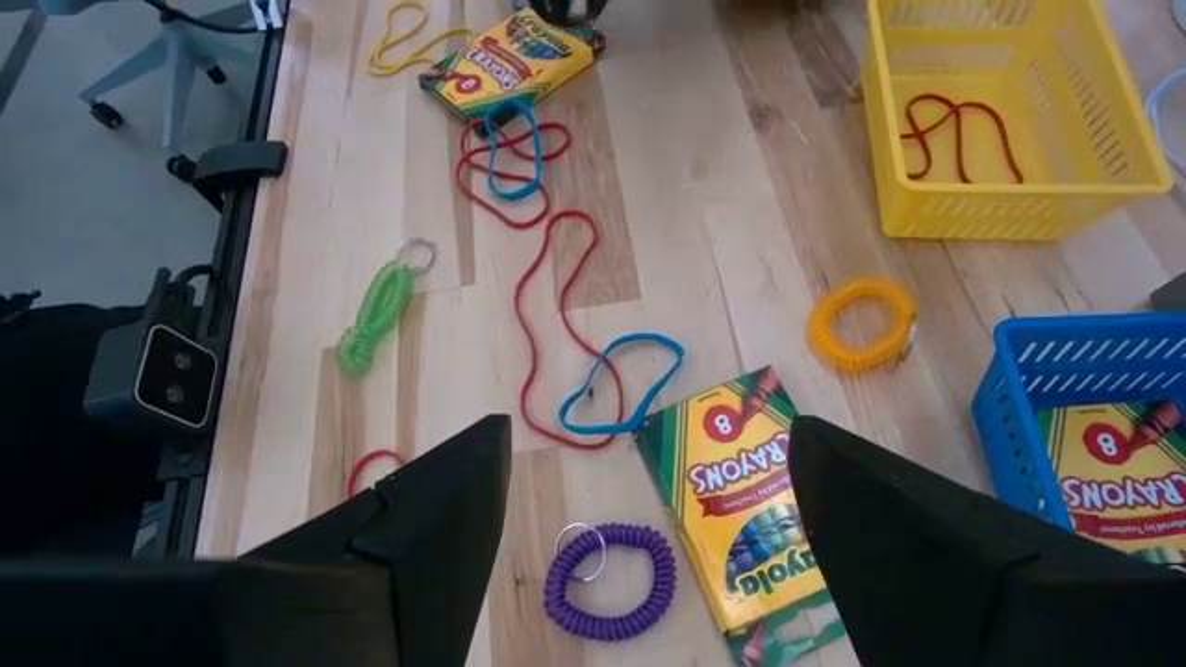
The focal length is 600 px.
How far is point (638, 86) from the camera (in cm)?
40.1
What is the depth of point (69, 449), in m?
0.527
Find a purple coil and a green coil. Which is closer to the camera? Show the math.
Purple coil: pixel (590, 627), depth ~ 24.8 cm
Green coil: pixel (393, 286), depth ~ 33.8 cm
Comparison: 24.8 < 33.8
Closer: purple coil
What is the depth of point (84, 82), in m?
1.892
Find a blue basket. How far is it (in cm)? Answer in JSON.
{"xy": [1081, 360], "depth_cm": 24.9}
